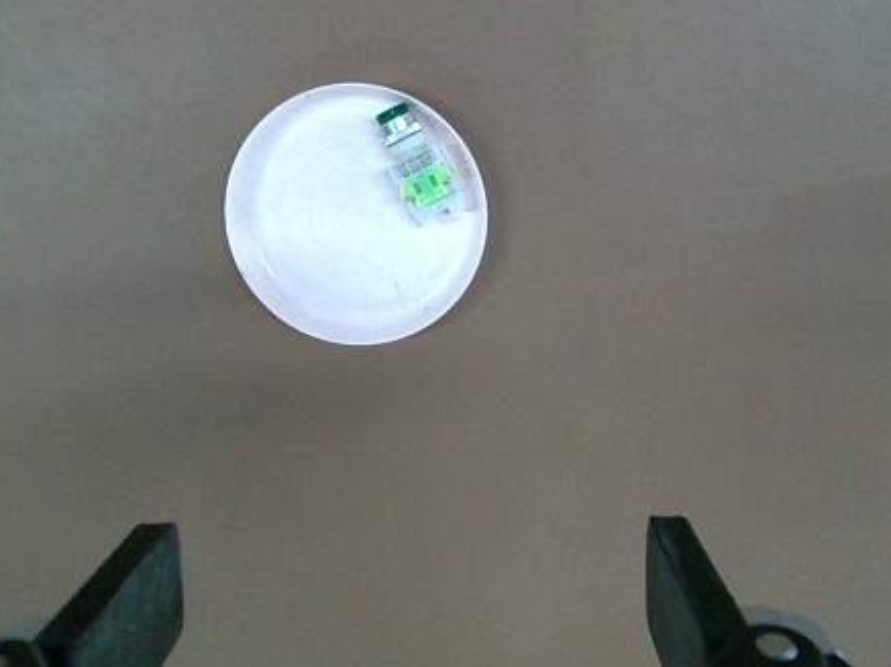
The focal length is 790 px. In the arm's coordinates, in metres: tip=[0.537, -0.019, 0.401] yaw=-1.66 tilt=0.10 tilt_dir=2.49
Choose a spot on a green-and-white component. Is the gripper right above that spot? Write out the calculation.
Green-and-white component: pixel (416, 172)
Where the gripper would land: (485, 228)
Error right in the image ≈ -0.045 m
Error up in the image ≈ 0.041 m
Image right, in the arm's axes = (cos(yaw), sin(yaw)) = (cos(-1.66), sin(-1.66)) = (-0.089, -0.996)
Image up, in the arm's axes = (-sin(yaw), cos(yaw)) = (0.996, -0.089)
Move = error right × image right + error up × image up = -0.045 × (-0.089, -0.996) + 0.041 × (0.996, -0.089) = (0.045, 0.041) m
Goal = tip + move = (0.537, -0.019) + (0.045, 0.041) = (0.582, 0.022) m
Distance to move = √(0.045² + 0.041²) = 0.061 m
Lined up (within 0.02 m)? 0.061 ≥ 0.02, so no
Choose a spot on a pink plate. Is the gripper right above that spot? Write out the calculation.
Pink plate: pixel (323, 276)
Where the gripper would land: (485, 228)
Error right in the image ≈ -0.119 m
Error up in the image ≈ -0.036 m
Image right, in the arm's axes = (cos(yaw), sin(yaw)) = (cos(-1.66), sin(-1.66)) = (-0.089, -0.996)
Image up, in the arm's axes = (-sin(yaw), cos(yaw)) = (0.996, -0.089)
Move = error right × image right + error up × image up = -0.119 × (-0.089, -0.996) + (-0.036) × (0.996, -0.089) = (-0.025, 0.122) m
Goal = tip + move = (0.537, -0.019) + (-0.025, 0.122) = (0.512, 0.103) m
Distance to move = √((-0.025)² + 0.122²) = 0.125 m
Lined up (within 0.02 m)? 0.125 ≥ 0.02, so no
